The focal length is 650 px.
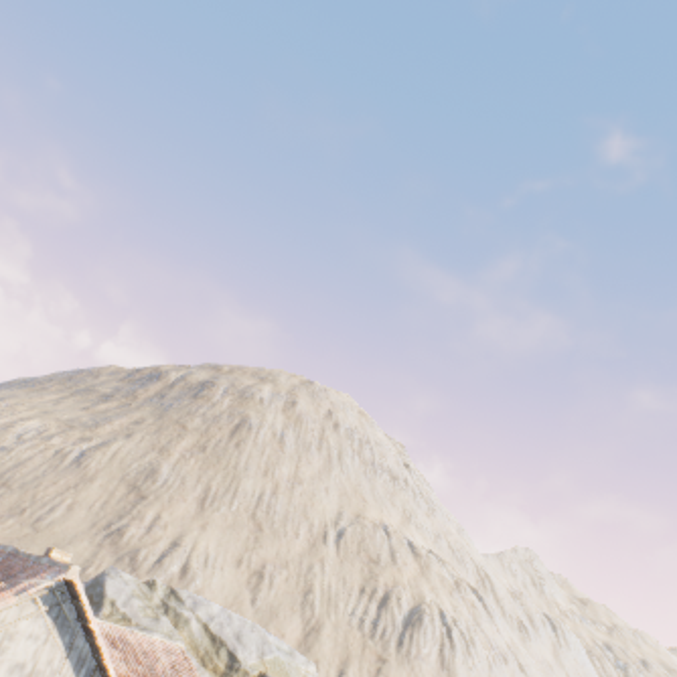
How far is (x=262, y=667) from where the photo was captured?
113 ft

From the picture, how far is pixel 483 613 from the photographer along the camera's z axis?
232 feet

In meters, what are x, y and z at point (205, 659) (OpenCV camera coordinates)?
(-7.33, 18.03, 33.96)

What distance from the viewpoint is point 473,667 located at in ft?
188

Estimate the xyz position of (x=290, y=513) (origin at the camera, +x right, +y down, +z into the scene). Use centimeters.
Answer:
(-544, 2095, 7305)

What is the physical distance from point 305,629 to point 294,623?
1118 millimetres

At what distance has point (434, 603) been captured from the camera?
64566mm

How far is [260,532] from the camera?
222 ft

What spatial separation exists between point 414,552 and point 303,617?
22.2 metres

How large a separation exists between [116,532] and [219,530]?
10574 mm

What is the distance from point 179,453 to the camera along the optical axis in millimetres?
77449

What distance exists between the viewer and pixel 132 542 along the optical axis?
194 ft

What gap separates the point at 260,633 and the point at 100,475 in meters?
38.9

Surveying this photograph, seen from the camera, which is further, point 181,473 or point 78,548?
point 181,473

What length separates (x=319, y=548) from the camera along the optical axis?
68.6m

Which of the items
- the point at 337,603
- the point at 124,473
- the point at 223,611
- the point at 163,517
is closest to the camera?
the point at 223,611

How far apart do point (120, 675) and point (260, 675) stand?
12568 mm

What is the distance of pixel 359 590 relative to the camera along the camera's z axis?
6319 centimetres

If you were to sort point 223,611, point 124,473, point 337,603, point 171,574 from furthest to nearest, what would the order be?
point 124,473, point 337,603, point 171,574, point 223,611

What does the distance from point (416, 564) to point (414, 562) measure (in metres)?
0.55

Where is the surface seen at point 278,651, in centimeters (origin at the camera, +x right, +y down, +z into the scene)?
(-351, 1875, 3617)

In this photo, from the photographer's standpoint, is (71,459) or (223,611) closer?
(223,611)
